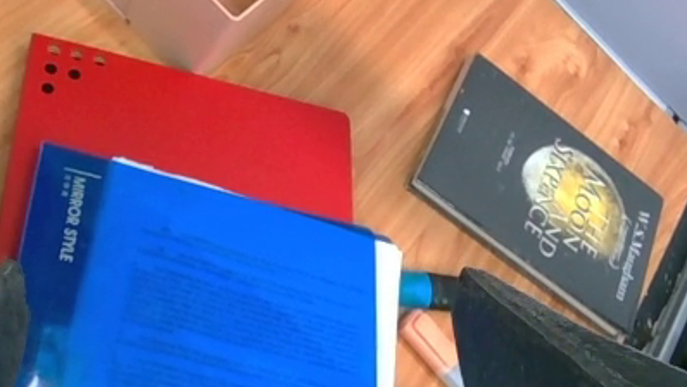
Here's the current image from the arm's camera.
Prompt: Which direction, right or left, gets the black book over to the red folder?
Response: left

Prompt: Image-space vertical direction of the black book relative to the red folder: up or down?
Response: down

